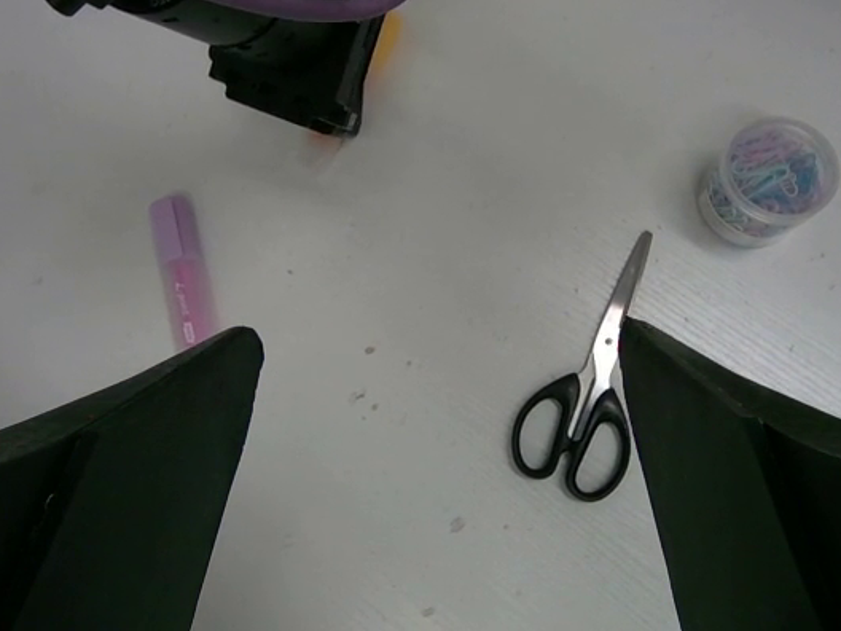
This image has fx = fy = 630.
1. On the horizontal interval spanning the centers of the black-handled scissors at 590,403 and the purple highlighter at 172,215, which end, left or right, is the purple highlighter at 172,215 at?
left
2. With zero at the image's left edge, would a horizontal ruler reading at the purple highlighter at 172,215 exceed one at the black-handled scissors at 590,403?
no
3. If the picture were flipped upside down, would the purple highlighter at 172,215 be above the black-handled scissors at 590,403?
no
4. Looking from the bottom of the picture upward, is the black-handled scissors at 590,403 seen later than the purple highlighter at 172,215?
no
